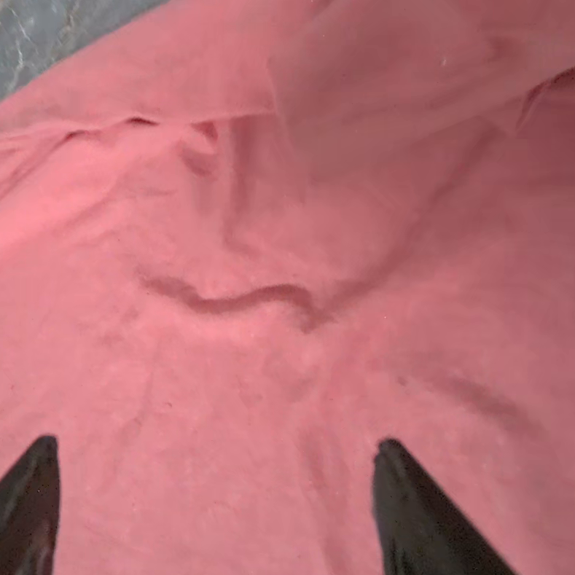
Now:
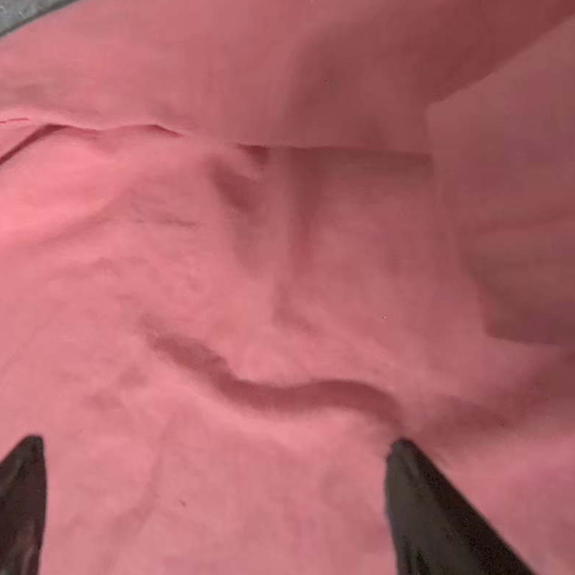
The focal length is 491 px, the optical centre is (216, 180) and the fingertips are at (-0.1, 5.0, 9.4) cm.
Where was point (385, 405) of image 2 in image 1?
[301, 295]
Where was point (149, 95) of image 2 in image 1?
[133, 98]
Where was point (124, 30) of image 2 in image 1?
[115, 60]
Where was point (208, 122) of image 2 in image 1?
[171, 110]
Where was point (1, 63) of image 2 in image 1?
[32, 96]
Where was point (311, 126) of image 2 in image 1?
[235, 102]
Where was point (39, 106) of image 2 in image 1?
[59, 118]
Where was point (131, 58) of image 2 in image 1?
[121, 76]
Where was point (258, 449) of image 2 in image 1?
[219, 349]
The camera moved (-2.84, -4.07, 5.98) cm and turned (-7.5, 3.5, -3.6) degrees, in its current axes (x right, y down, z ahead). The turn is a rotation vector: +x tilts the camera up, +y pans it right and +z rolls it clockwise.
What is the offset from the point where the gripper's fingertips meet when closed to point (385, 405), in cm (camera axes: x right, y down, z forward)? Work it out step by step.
Match in image 1: (301, 295)
Lens distortion: small
Without the rotation = (301, 295) rotated by (7.5, -3.5, 3.6) degrees = (264, 232)
Parallax in y = 232 - 405 = -173 px
Pixels from centre = 232 - 180 = 52 px
Depth = (focal length × move down - pixels from centre × move ahead) / parallax = (491 × (-4.07) - 52 × 5.98) / (-173) = (-1998.37 - 310.96) / (-173) = -2309.33 / (-173) = 13.3 cm
Right of the camera ≈ 4.6 cm
Down from the camera ≈ 5.8 cm
From the fingertips = (right, down, depth) - fingertips = (4.6, 5.8, 13.3) - (-0.1, 5.0, 9.4) = (4.7, 0.8, 3.9) cm
If I closed now, would that point be between the fingertips? no
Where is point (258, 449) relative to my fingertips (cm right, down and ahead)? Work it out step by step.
Match in image 1: (219, 349)
Lens distortion: small
Without the rotation = (219, 349) rotated by (7.5, -3.5, 3.6) degrees = (181, 279)
Parallax in y = 279 - 449 = -170 px
Pixels from centre = 279 - 180 = 99 px
Depth = (focal length × move down - pixels from centre × move ahead) / parallax = (491 × (-4.07) - 99 × 5.98) / (-170) = (-1998.37 - 592.02) / (-170) = -2590.39 / (-170) = 15.2 cm
Right of the camera ≈ 1.3 cm
Down from the camera ≈ 7.8 cm
From the fingertips = (right, down, depth) - fingertips = (1.3, 7.8, 15.2) - (-0.1, 5.0, 9.4) = (1.4, 2.8, 5.8) cm
If I closed now, would that point be between the fingertips? no
